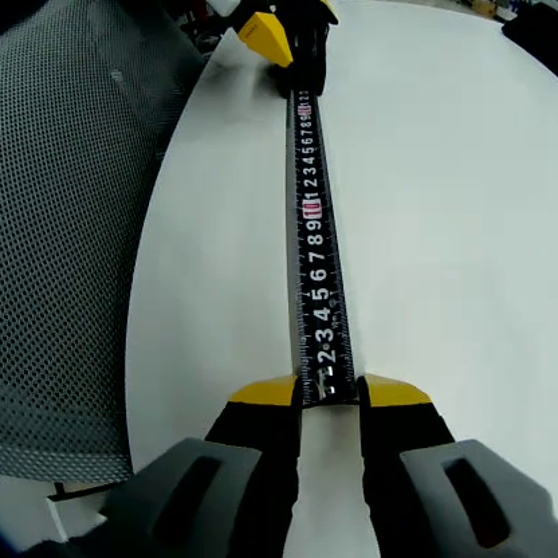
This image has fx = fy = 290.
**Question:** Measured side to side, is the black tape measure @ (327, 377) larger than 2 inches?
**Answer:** No

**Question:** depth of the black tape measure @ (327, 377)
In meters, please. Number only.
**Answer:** 0.113

